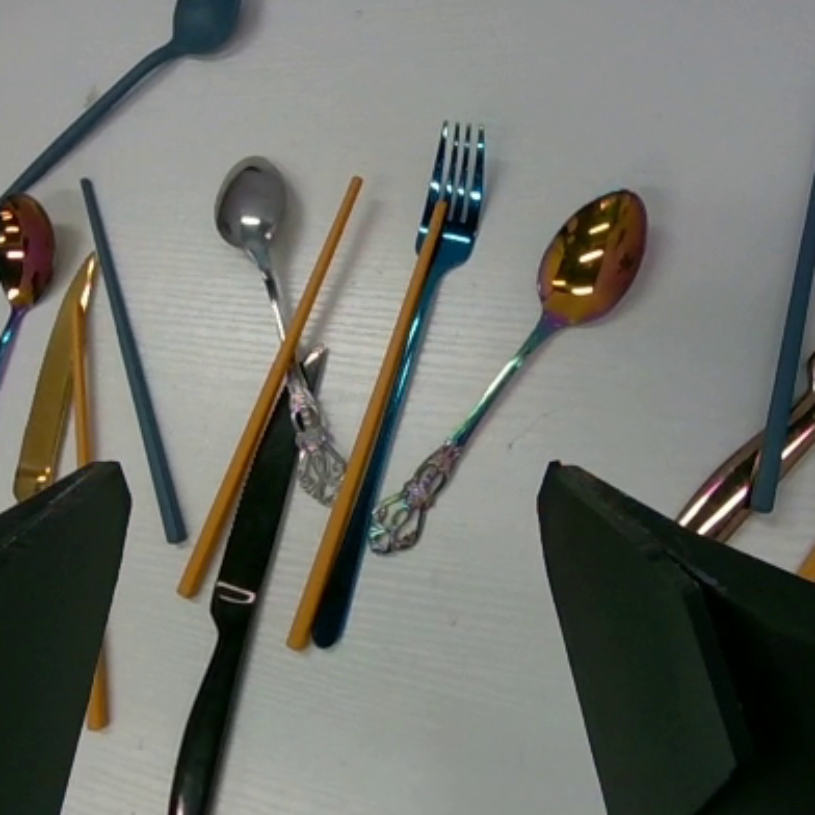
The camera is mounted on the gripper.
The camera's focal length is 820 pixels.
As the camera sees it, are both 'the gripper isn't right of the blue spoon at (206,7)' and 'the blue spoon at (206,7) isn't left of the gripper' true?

no

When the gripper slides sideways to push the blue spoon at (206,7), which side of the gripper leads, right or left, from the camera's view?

left

